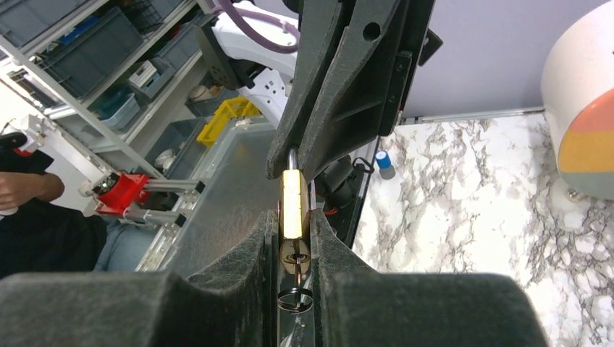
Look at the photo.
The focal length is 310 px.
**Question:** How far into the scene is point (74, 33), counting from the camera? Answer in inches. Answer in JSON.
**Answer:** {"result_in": 67.6}

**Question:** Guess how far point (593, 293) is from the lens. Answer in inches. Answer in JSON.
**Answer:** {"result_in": 16.7}

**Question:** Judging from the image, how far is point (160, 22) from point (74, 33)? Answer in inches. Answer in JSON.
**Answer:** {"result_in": 23.9}

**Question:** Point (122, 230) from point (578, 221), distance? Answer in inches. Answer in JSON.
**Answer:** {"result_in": 46.5}

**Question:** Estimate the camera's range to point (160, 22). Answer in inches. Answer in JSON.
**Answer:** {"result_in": 86.1}

